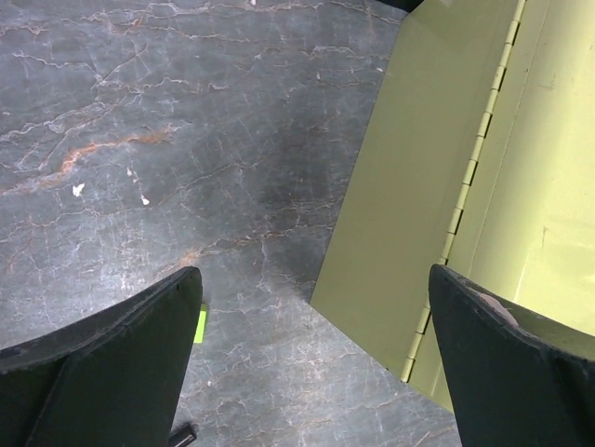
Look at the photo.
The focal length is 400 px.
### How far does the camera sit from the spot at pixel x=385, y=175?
Approximately 28.8cm

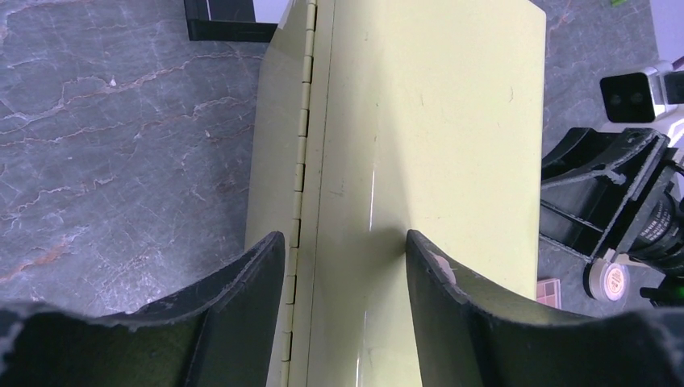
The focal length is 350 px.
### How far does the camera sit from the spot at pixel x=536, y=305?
Approximately 7.2cm

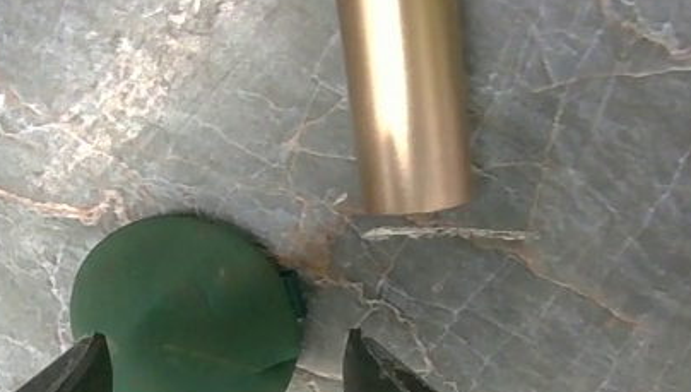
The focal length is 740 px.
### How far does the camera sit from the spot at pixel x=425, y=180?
Approximately 14.1cm

